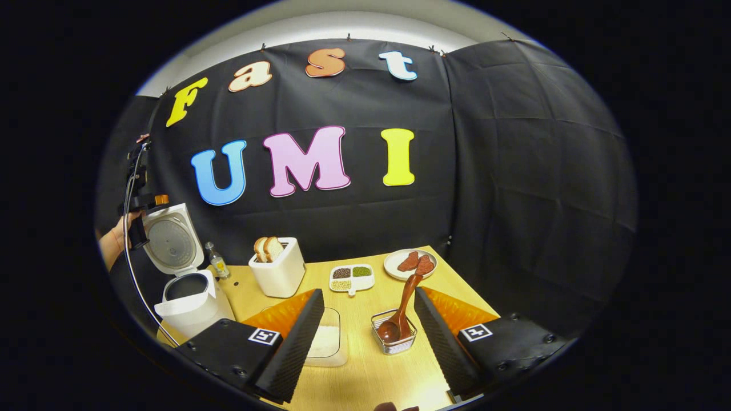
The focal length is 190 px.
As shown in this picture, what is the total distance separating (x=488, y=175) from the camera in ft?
2.445

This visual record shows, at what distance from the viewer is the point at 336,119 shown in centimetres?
70.4

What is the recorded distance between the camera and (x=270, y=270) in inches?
18.04

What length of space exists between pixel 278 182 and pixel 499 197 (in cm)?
102.3

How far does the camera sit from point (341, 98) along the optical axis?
2.229 ft

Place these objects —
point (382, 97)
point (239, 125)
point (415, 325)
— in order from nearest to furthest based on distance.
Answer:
point (415, 325) → point (239, 125) → point (382, 97)

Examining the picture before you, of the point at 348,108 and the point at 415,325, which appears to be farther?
the point at 348,108

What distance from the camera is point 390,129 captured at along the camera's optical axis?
0.769 metres

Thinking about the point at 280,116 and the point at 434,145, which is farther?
the point at 434,145

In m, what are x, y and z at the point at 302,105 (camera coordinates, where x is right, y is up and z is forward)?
(-0.280, 0.523, 0.651)

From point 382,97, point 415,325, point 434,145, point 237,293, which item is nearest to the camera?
point 415,325

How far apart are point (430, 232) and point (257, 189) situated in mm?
908

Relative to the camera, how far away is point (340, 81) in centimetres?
65.1

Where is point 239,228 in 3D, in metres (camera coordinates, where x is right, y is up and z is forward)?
(-0.610, -0.099, 0.724)

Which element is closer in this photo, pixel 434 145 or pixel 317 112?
pixel 317 112

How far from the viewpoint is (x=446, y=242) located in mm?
1007

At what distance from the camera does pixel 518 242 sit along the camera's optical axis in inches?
23.78

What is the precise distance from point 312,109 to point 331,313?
880 mm

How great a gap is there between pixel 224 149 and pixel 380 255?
0.893m

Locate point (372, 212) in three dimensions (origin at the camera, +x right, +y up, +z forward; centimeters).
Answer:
(3.0, -1.1, 84.9)

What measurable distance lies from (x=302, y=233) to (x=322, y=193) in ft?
0.762

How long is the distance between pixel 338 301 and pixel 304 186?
535mm

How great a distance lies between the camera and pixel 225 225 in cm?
70.2
